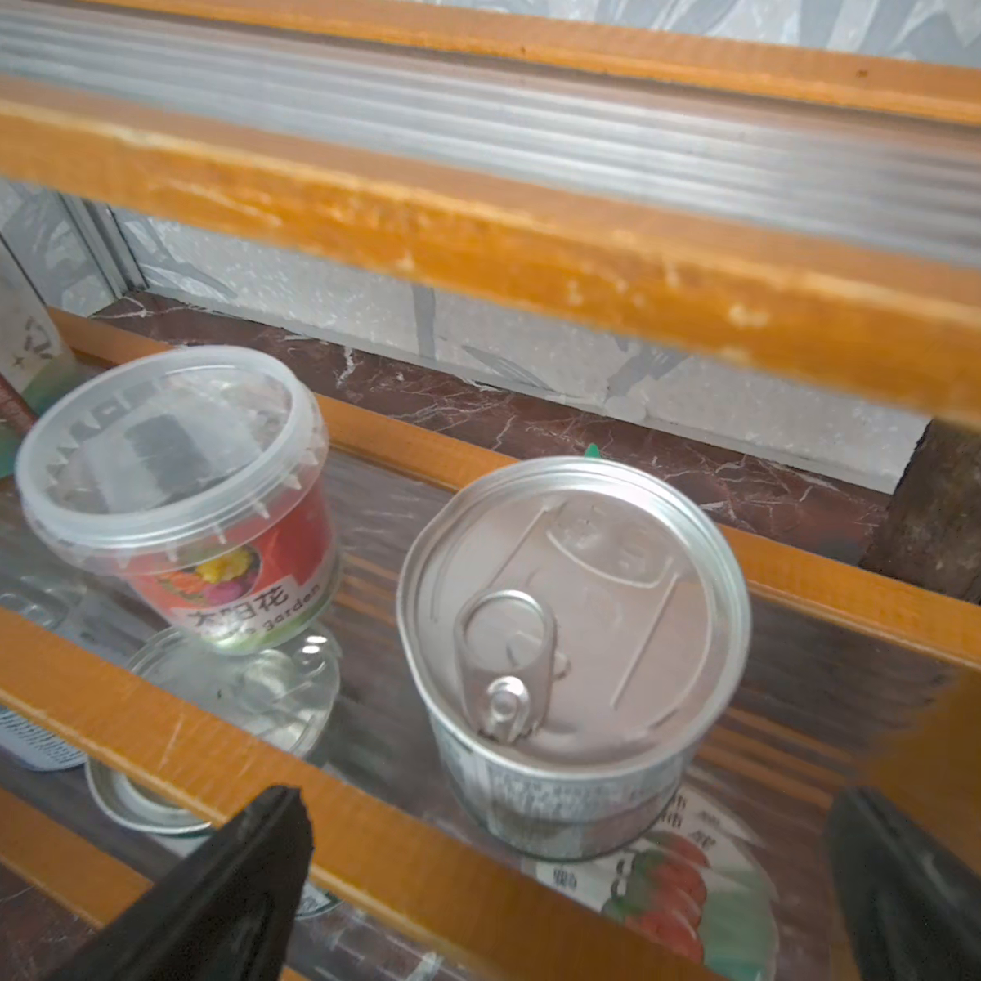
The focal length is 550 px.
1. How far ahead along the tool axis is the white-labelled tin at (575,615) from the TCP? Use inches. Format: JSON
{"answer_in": 1.3}
